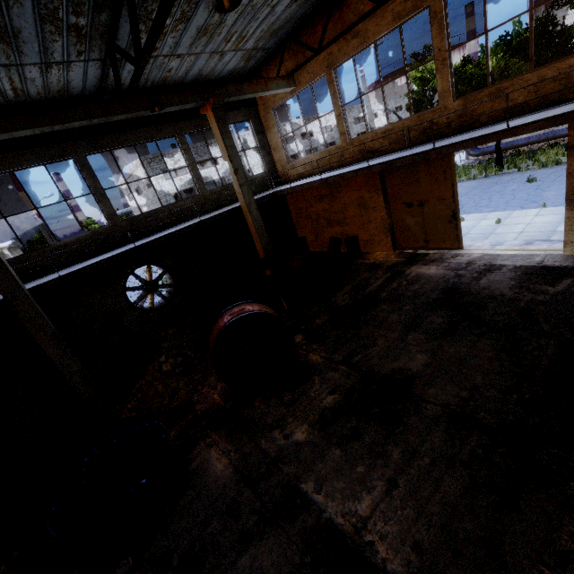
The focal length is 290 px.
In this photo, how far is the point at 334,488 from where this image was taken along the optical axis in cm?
462

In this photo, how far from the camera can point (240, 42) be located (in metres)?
11.0

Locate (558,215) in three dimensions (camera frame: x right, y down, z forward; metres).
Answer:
(11.18, -2.94, 11.83)

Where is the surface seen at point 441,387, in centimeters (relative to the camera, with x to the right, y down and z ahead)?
(306, 200, 568)

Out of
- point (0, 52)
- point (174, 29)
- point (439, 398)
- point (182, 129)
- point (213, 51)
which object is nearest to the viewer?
point (439, 398)

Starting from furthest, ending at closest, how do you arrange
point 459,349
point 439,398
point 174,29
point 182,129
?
point 182,129, point 174,29, point 459,349, point 439,398

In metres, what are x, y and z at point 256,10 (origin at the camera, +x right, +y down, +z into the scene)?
(-1.01, -8.99, 9.33)

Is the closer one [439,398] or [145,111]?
[439,398]

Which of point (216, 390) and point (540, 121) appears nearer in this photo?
point (540, 121)

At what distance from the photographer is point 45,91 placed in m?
9.48

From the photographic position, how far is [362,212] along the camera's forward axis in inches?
515

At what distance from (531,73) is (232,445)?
37.6 feet

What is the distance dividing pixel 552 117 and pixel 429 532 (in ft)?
24.9

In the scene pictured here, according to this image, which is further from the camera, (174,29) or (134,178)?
(134,178)

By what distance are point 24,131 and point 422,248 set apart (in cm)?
1366

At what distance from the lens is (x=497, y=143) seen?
70.4 ft

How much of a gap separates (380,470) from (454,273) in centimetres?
720

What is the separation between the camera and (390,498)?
425 centimetres

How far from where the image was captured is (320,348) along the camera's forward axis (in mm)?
8125

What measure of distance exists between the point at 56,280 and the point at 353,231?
11825 millimetres

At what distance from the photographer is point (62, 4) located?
6.48 metres

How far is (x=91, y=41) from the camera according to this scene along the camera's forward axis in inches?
315

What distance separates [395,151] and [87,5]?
9.73m
